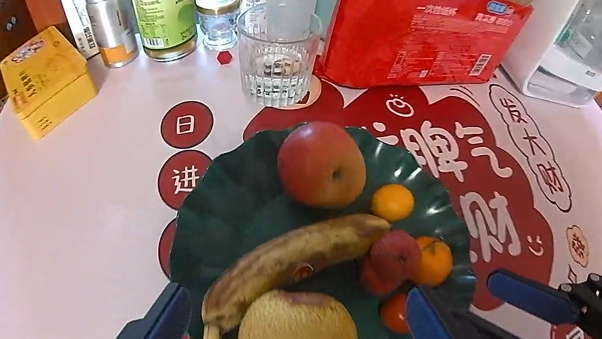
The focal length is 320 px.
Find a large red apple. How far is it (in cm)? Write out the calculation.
Pixel: (321, 161)
Edges: (277, 164), (364, 164)
Span in pixels = 364 − 277 = 87 px
Physical span ≈ 6.4 cm
Distance from the camera = focal length × physical span / span in pixels = 320 × 6.4 / 87 = 23.5 cm
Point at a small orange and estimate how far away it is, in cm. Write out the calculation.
Pixel: (394, 199)
Edges: (393, 183), (393, 221)
Span in pixels = 221 − 183 = 38 px
Physical span ≈ 3.1 cm
Distance from the camera = focal length × physical span / span in pixels = 320 × 3.1 / 38 = 26.1 cm
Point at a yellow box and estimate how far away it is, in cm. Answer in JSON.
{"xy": [49, 83], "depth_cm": 26.5}
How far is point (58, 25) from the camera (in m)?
0.327
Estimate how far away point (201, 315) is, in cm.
20.3
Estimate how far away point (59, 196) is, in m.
0.256
